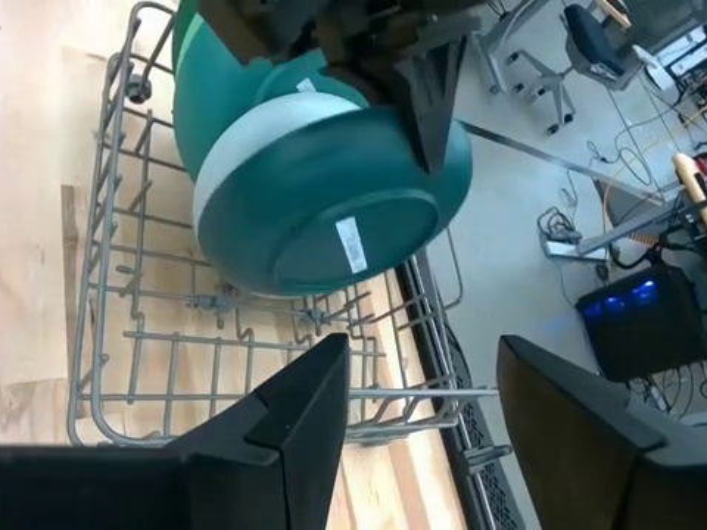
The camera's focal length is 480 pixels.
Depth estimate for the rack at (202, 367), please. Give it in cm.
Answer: 41.8
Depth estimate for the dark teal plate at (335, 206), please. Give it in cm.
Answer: 27.1
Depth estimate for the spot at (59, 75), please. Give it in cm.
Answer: 45.8
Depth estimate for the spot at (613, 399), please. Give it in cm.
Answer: 6.9
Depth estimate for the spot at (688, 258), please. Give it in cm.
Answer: 215.4
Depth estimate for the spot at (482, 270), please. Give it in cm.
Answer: 212.6
